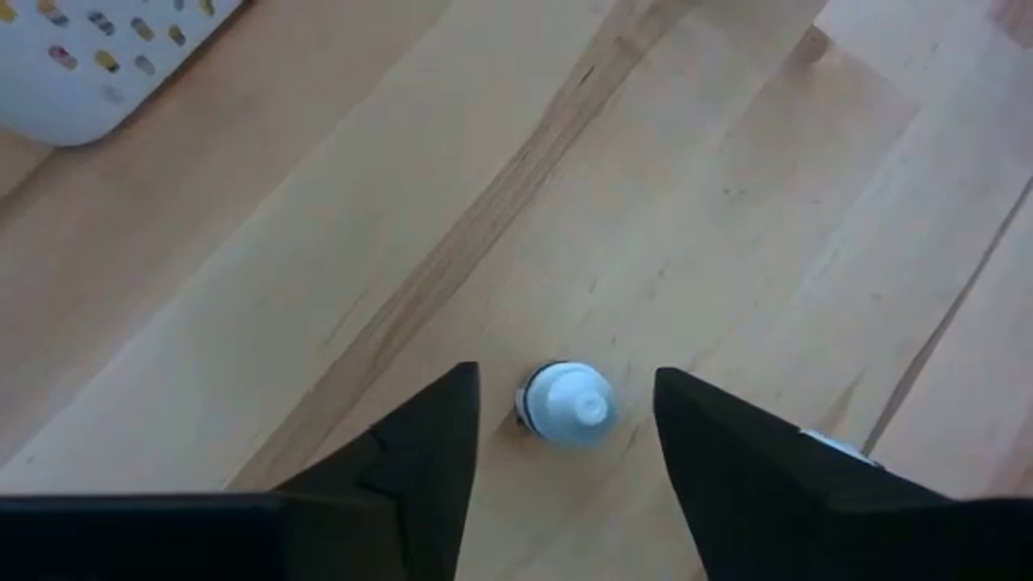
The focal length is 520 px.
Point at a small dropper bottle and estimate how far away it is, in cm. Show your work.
Location: (567, 404)
Edge pixels: (565, 362), (565, 446)
Size in the image = 446 − 362 = 84 px
Physical size ≈ 1.6 cm
Distance = focal length × physical size ÷ size in the image = 520 × 1.6 ÷ 84 = 9.9 cm
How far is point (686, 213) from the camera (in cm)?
15.1
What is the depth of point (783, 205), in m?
0.15
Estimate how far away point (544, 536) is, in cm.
13.3
